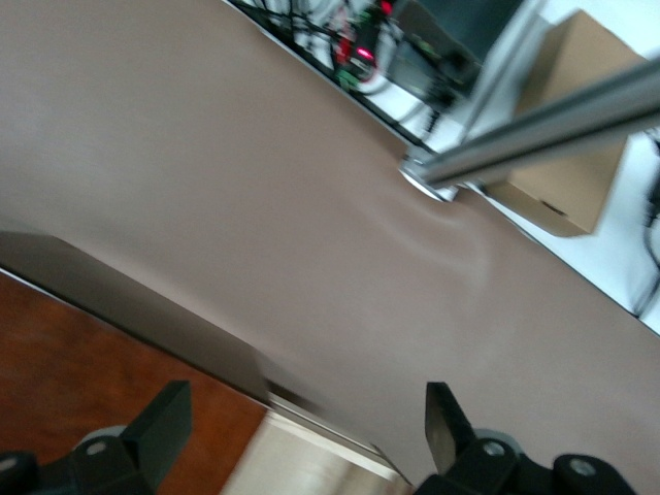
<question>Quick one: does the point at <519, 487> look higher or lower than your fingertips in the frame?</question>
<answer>lower</answer>
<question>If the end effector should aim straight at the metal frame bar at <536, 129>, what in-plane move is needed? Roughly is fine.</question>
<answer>17 cm to the right, 14 cm up</answer>
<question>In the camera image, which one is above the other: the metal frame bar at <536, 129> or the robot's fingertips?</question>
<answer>the metal frame bar at <536, 129></answer>
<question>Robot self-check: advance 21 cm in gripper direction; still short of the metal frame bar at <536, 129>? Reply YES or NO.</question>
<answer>NO</answer>
